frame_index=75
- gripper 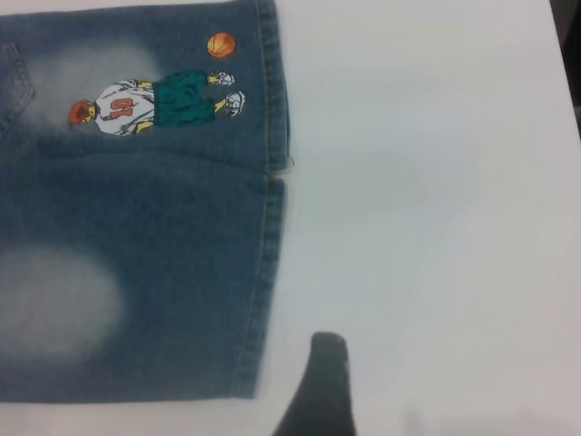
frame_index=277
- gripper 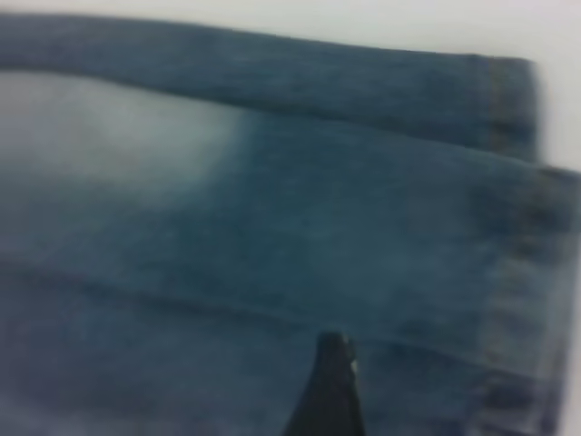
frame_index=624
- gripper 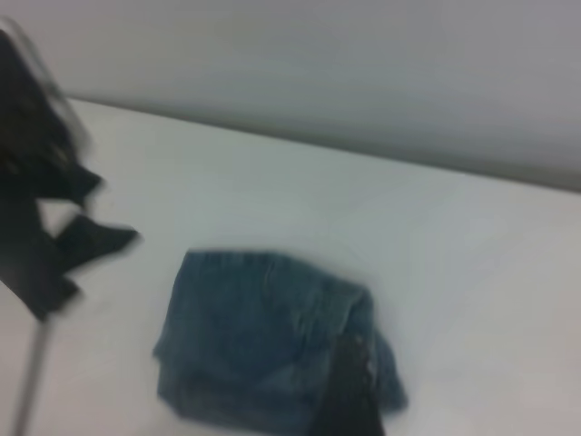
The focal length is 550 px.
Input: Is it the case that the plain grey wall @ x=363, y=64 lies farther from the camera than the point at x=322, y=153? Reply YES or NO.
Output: NO.
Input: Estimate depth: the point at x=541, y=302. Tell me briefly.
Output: Depth: 62.0 cm.
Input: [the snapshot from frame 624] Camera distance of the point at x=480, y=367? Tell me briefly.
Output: Depth: 60.3 cm.
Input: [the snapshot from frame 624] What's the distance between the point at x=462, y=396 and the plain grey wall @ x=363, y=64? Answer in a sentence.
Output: It's about 40.3 cm.
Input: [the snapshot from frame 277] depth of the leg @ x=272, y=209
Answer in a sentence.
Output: It's about 23.2 cm away.
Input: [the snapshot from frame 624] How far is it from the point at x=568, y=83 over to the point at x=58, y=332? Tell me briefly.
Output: Looks like 69.9 cm.
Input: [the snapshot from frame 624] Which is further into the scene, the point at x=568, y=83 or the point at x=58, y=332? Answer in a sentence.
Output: The point at x=58, y=332 is the farther one.
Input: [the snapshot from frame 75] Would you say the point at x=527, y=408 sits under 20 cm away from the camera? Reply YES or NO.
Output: NO.
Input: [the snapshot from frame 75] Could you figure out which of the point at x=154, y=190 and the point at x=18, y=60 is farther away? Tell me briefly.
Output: The point at x=18, y=60.
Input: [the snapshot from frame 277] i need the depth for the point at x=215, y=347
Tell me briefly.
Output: Looks like 21.6 cm.
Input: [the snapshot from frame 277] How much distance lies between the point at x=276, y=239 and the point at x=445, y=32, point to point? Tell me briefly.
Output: Somewhere around 11.0 cm.
